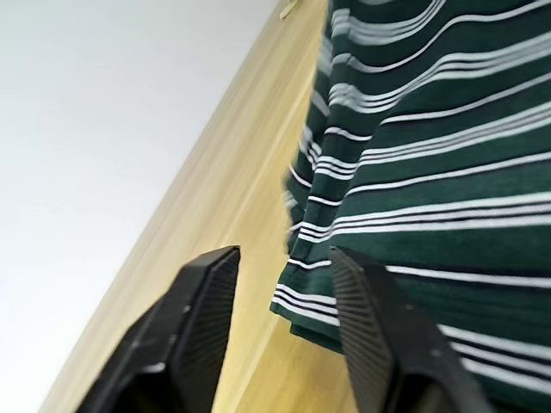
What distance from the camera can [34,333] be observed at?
1.550 ft

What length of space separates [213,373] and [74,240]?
55.0cm

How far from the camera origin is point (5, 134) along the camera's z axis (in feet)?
1.369

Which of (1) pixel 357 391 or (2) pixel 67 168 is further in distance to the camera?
(2) pixel 67 168

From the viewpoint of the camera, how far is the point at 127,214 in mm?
530

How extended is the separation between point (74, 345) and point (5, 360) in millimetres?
106

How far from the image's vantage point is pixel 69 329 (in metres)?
0.503

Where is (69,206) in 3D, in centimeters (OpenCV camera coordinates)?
(-37.9, -2.9, 47.5)

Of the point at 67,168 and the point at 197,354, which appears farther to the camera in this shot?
the point at 67,168

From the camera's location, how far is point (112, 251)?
52.6cm

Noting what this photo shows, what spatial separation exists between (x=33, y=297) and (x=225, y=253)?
0.581m

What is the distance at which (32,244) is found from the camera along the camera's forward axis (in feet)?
1.486

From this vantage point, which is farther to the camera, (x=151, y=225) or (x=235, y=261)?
(x=151, y=225)

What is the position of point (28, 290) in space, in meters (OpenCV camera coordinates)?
(-0.442, 0.122, 0.459)

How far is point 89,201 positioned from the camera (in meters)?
0.491

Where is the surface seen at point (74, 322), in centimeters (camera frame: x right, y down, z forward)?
(-39.5, 19.5, 50.6)

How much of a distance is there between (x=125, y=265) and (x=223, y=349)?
0.555 m

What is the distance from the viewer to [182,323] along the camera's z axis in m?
0.058

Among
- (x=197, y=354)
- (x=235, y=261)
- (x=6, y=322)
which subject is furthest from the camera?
(x=6, y=322)

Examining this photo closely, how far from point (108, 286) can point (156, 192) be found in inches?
8.52

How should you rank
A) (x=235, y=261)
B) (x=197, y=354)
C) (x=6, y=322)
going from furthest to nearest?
(x=6, y=322) → (x=235, y=261) → (x=197, y=354)

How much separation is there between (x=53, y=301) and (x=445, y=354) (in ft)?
2.080

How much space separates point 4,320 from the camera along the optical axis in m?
0.445
